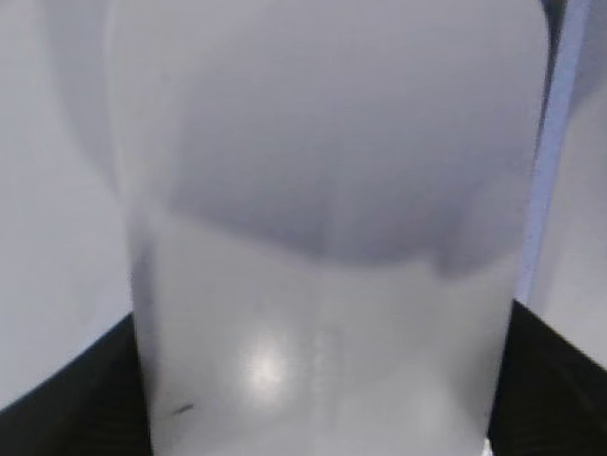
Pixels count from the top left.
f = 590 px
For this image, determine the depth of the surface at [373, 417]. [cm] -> Around 10.6 centimeters
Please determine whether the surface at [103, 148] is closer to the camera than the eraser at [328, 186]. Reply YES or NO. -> NO
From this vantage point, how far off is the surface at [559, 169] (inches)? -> Around 5.2 inches
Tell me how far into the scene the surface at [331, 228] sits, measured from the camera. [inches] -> Around 3.5 inches
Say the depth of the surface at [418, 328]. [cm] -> Around 9.9 centimeters
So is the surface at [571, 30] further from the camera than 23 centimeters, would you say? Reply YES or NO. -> NO
